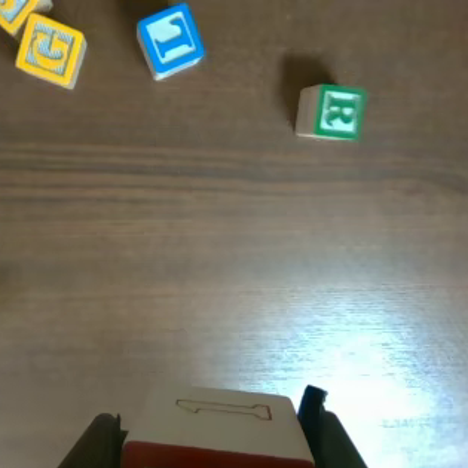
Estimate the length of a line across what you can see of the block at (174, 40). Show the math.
Real span ≈ 3.3 cm
Endpoints: (143, 53), (196, 31)
Span in the image = √((196 - 143)² + (53 - 31)²) = 57 px
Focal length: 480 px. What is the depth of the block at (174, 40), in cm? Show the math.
Depth = focal length · real span / span in the image = 480 · 3.3 / 57 = 27.8 cm
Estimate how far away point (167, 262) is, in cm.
33.9
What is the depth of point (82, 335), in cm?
34.5
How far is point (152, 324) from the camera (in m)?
0.35
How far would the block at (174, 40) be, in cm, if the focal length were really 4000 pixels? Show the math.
Depth = focal length · real span / span in the image = 4000 · 3.3 / 57 = 231.6 cm
